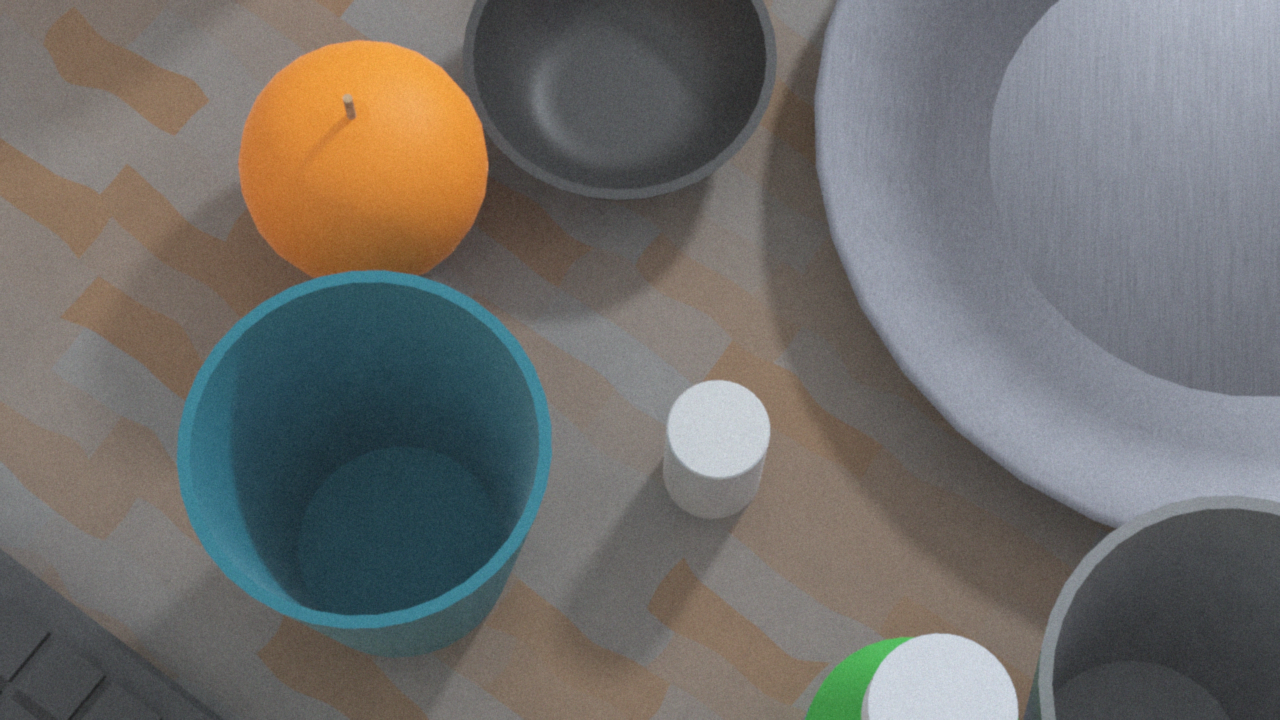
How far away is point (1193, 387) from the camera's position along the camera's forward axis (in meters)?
0.620

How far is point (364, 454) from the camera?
2.003ft

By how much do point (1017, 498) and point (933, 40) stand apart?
0.136m

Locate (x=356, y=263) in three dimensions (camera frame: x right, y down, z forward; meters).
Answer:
(-0.075, -0.026, 0.591)

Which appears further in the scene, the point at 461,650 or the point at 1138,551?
the point at 461,650

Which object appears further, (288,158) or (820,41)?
(820,41)

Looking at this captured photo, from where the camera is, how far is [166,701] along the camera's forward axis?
577 mm

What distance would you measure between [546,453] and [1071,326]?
183mm

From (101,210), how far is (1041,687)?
0.307m

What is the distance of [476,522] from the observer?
1.983 feet

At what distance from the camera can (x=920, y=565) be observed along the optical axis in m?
0.606

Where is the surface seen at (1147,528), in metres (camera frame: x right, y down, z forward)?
(0.114, 0.038, 0.501)

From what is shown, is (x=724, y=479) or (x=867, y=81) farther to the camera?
(x=867, y=81)

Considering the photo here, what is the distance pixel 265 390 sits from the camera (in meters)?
0.550

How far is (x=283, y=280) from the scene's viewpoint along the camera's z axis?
0.631m

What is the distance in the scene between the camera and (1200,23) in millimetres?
658

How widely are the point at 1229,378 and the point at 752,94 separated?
0.509ft
